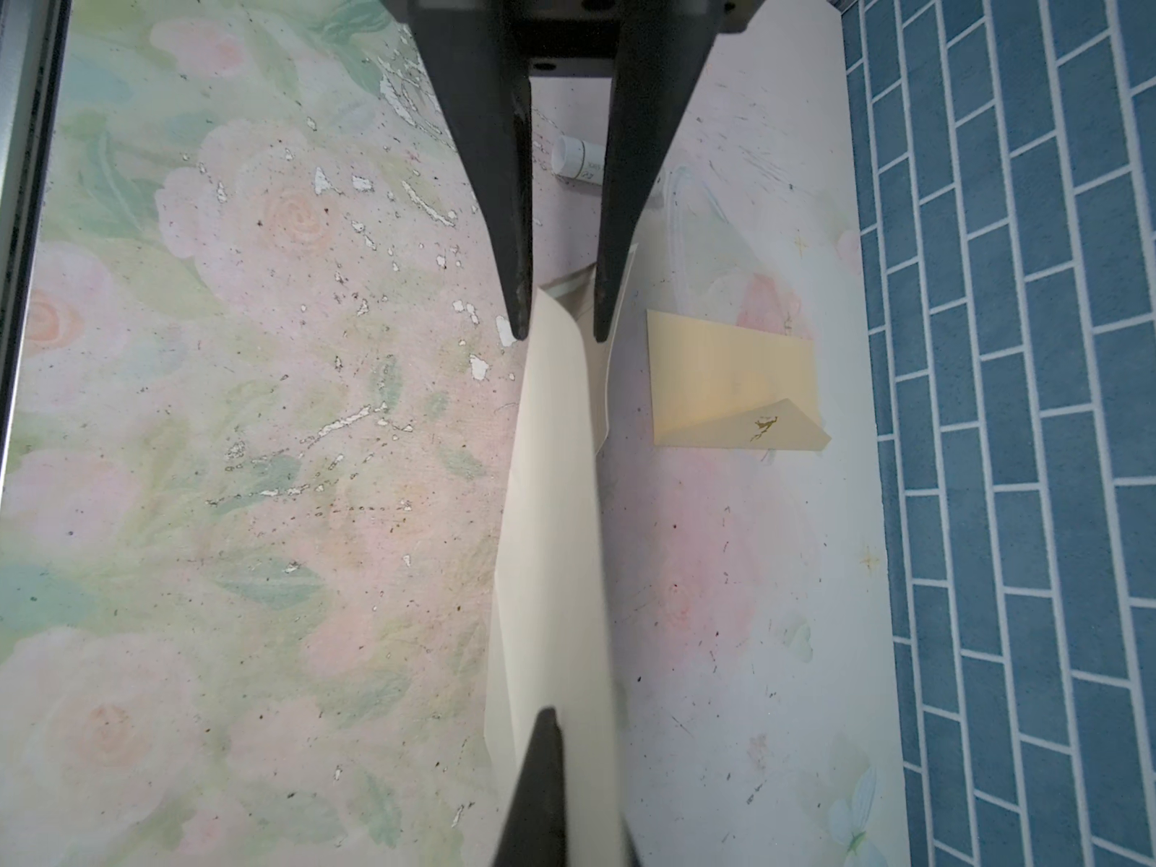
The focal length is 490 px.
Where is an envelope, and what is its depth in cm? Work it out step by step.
Location: (730, 384)
Edge pixels: (735, 447), (740, 326)
Apparent size = sqrt((740 - 735)**2 + (447 - 326)**2) = 121 px
Real size ~ 11.2 cm
Distance = focal length * real size / apparent size = 490 * 11.2 / 121 = 45.4 cm
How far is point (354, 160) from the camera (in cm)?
31.6
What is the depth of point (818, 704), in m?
0.468
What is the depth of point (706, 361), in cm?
44.8
